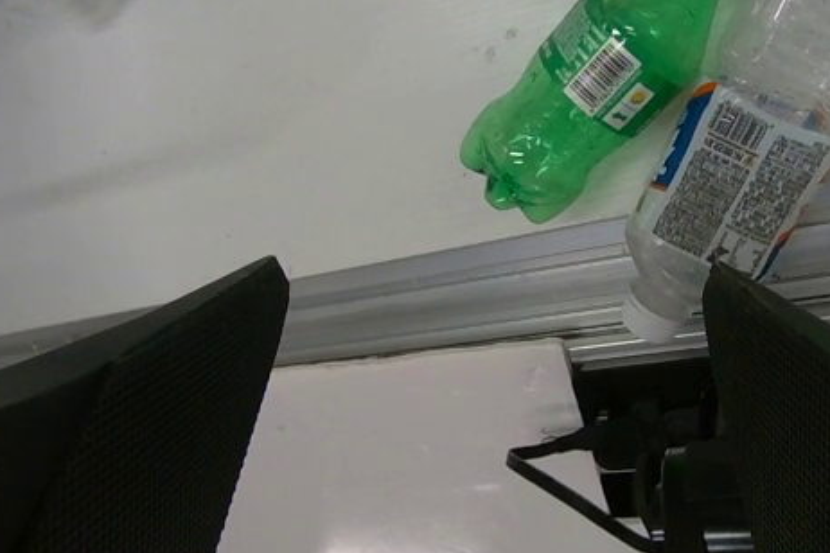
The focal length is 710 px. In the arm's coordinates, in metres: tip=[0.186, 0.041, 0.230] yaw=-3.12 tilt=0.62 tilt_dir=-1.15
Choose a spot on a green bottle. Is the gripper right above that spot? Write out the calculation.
Green bottle: at (622, 56)
Where the gripper would land: (610, 117)
Error right in the image ≈ 0.004 m
Error up in the image ≈ 0.026 m
Image right, in the arm's axes = (cos(yaw), sin(yaw)) = (cos(-3.12), sin(-3.12)) = (-1.000, -0.022)
Image up, in the arm's axes = (-sin(yaw), cos(yaw)) = (0.022, -1.000)
Move = error right × image right + error up × image up = 0.004 × (-1.000, -0.022) + 0.026 × (0.022, -1.000) = (-0.003, -0.026) m
New position = tip + move = (0.186, 0.041) + (-0.003, -0.026) = (0.183, 0.015) m
Distance to move = √((-0.003)² + (-0.026)²) = 0.026 m
Lined up (within 0.02 m)? 0.026 ≥ 0.02, so no
